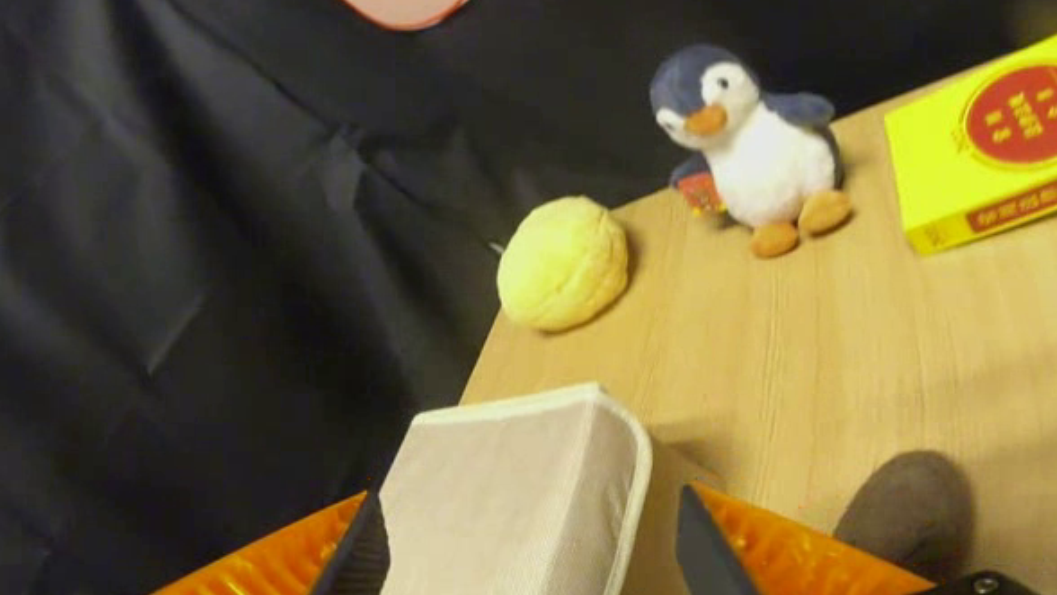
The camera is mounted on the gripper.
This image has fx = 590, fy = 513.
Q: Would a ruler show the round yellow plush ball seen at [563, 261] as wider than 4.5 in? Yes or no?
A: Yes
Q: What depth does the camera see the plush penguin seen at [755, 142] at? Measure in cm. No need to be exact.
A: 51 cm
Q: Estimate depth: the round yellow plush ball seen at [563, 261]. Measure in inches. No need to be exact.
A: 25 in
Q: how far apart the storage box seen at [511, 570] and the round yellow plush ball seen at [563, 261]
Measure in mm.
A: 420 mm
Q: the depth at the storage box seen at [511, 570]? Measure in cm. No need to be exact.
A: 26 cm
